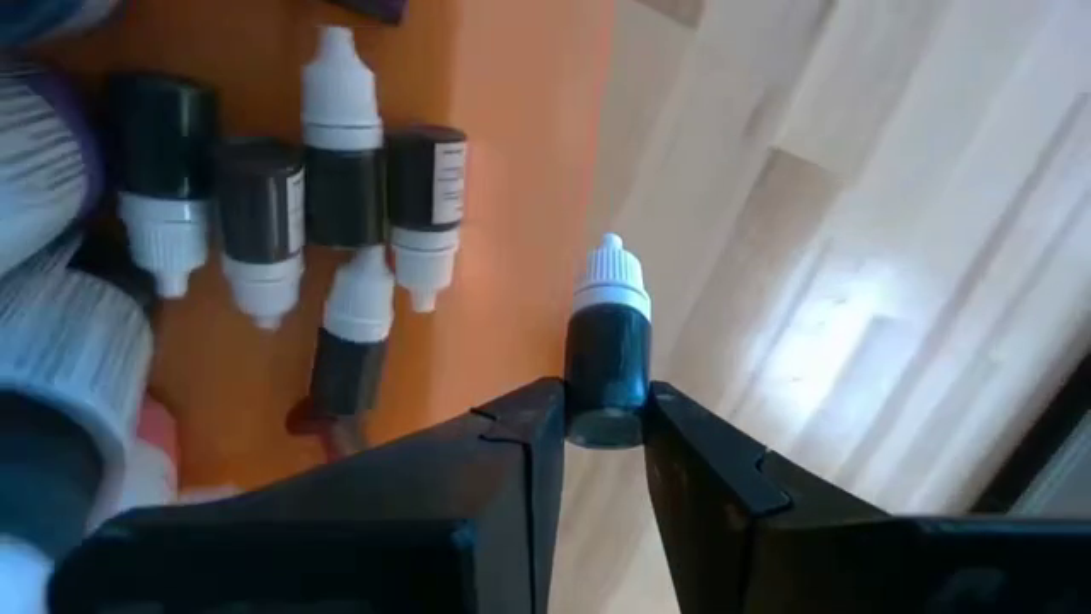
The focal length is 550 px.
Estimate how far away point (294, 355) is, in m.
0.152
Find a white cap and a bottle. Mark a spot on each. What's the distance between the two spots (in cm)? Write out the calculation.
White cap: pixel (358, 318), depth ≈ 14.0 cm
Bottle: pixel (427, 147), depth ≈ 12.5 cm
Gap in the image plane ≈ 4.4 cm
Depth gap = 14.0 - 12.5 = 1.5 cm
Straight-line distance = √(gap in the image plane² + depth gap²) = √(4.4² + 1.5²) = 4.6 cm
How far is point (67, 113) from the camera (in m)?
0.106
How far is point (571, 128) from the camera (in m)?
0.153
